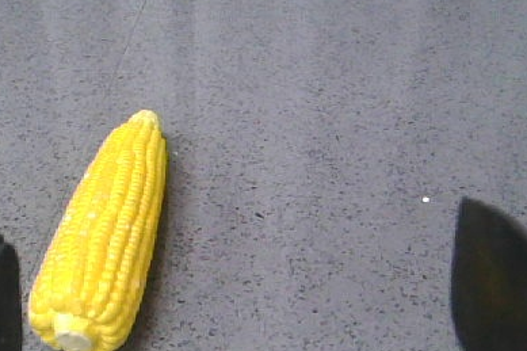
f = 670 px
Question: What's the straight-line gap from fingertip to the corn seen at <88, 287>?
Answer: About 0.205 meters from the corn seen at <88, 287>.

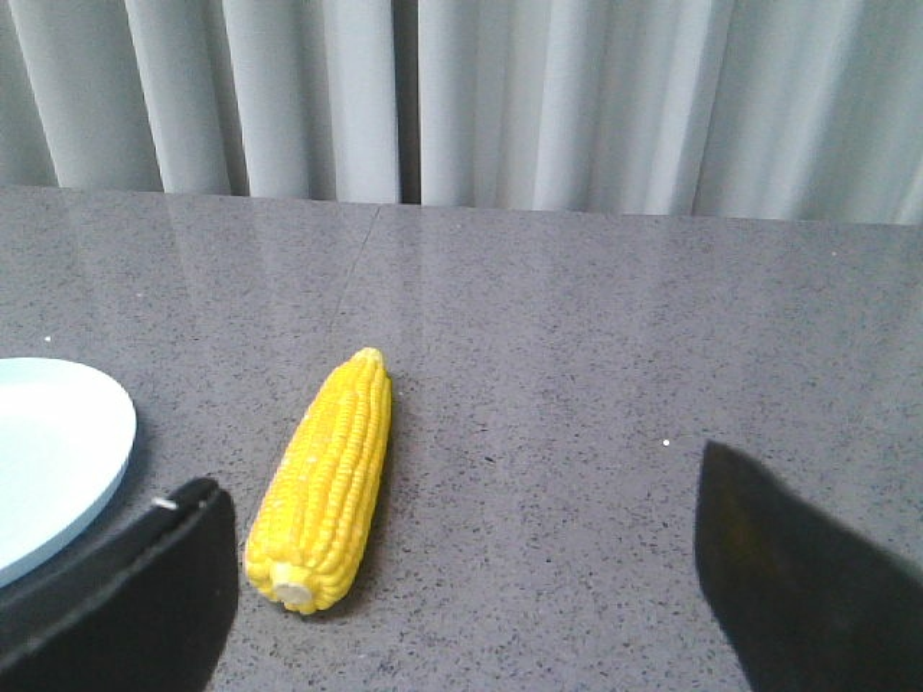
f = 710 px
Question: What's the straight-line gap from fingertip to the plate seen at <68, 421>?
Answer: About 0.384 meters from the plate seen at <68, 421>.

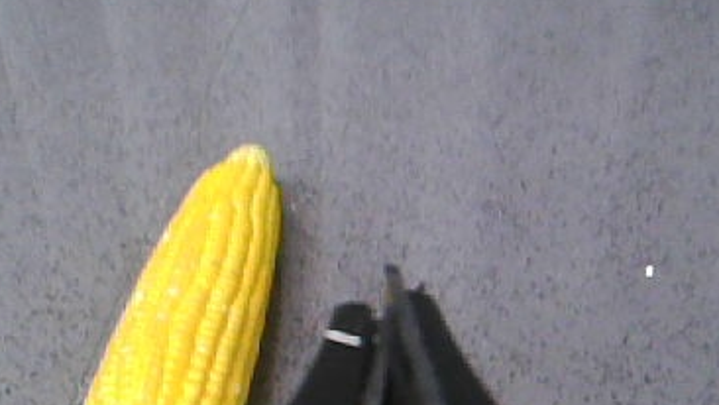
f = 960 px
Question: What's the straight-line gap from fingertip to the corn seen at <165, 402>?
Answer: About 0.214 meters from the corn seen at <165, 402>.

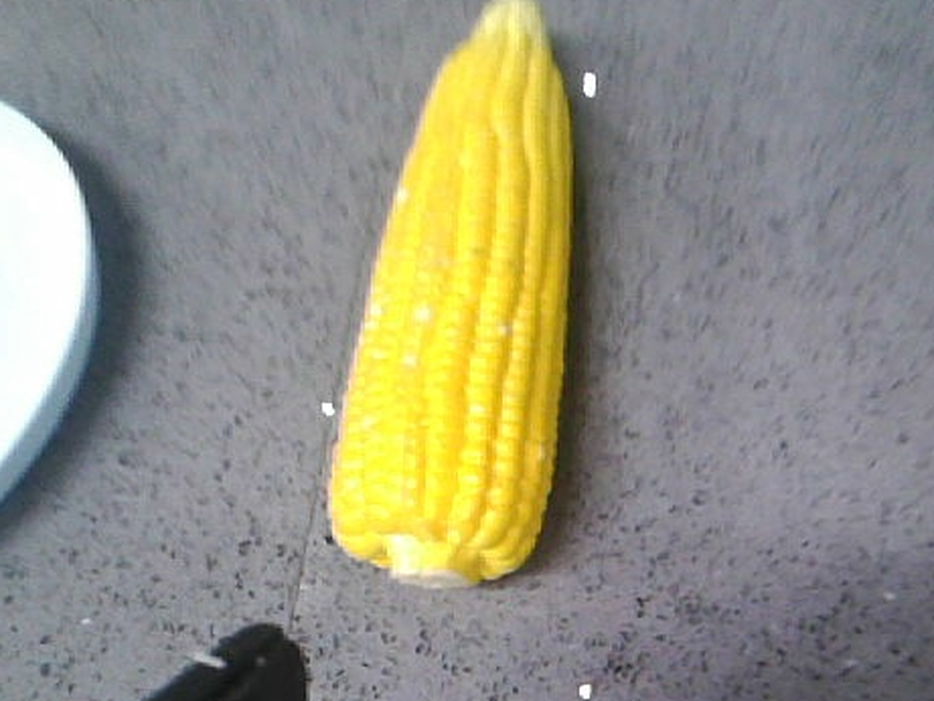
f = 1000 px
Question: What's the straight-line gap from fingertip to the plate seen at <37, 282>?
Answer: About 0.257 meters from the plate seen at <37, 282>.

